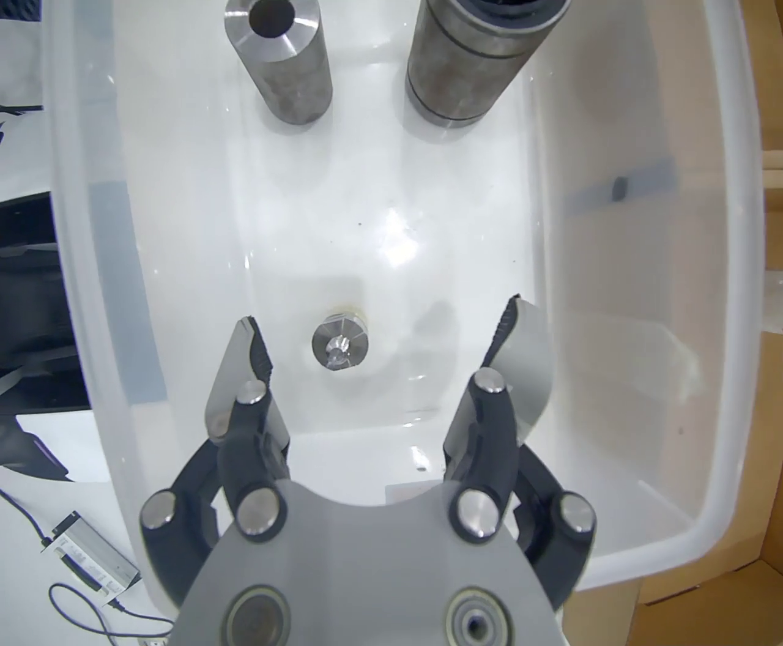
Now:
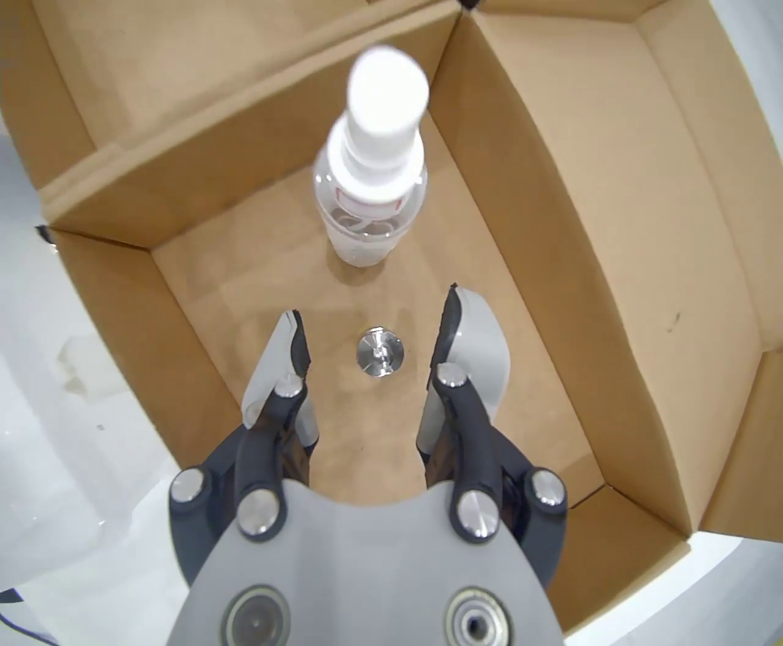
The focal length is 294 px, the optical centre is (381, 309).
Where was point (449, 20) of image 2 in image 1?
out of view
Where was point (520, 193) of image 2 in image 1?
out of view
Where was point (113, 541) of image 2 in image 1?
[370, 502]
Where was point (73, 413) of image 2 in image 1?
[404, 361]
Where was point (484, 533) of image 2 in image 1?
on the gripper
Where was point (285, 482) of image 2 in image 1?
on the gripper
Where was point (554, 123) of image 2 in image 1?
out of view
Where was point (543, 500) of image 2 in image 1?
on the gripper
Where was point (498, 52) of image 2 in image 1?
out of view
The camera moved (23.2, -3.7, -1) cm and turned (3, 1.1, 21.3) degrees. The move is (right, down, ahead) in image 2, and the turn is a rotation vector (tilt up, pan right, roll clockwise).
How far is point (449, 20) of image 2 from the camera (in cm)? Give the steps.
Same point in image 1: out of view, so can't triangulate
Estimated depth ~ 12.5 cm
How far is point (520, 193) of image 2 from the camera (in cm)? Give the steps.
Same point in image 1: out of view, so can't triangulate
Estimated depth ~ 15.5 cm
